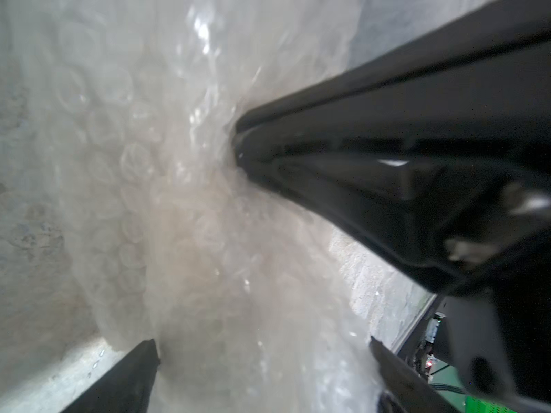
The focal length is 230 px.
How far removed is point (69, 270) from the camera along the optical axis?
0.09m

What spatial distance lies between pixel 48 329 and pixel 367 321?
26.1cm

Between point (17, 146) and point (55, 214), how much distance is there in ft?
0.08

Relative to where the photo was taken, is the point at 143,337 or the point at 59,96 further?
the point at 143,337

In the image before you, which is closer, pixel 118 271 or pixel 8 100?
pixel 8 100

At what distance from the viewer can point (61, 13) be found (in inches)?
3.08

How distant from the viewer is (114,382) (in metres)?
0.07

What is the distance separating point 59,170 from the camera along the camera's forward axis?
0.08 meters

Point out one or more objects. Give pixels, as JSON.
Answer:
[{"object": "bubble wrap", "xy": [173, 178]}]

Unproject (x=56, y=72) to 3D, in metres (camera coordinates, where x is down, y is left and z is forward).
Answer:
(-0.045, 0.078, 0.079)

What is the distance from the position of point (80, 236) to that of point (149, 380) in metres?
0.06

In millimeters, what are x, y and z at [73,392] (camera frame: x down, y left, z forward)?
(74, 85, 92)

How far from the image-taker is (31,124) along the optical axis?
7.7 cm

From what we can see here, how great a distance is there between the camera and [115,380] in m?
0.07

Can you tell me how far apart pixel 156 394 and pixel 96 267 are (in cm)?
6.2

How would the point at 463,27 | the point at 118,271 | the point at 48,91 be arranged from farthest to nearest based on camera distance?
the point at 118,271, the point at 48,91, the point at 463,27

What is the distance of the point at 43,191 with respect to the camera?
0.265ft

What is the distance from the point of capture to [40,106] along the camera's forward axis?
0.08 meters
